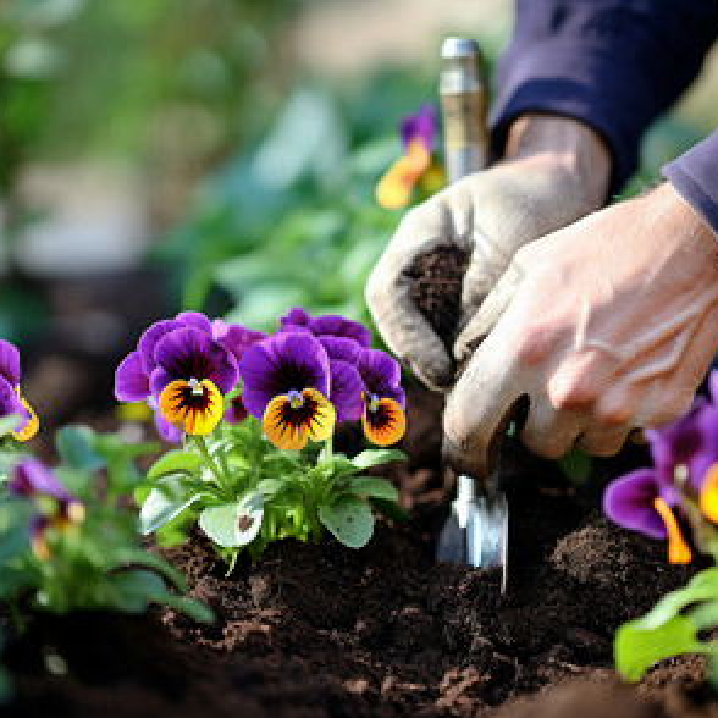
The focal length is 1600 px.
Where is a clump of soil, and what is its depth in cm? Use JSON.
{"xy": [438, 289], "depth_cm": 74.6}
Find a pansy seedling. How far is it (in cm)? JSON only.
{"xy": [264, 428], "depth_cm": 67.9}
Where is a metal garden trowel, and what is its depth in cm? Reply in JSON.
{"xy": [472, 155], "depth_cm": 80.8}
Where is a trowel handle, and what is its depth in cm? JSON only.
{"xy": [462, 108], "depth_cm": 78.8}
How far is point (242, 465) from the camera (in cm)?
72.1
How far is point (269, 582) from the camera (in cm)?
70.5
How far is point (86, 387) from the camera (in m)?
1.168
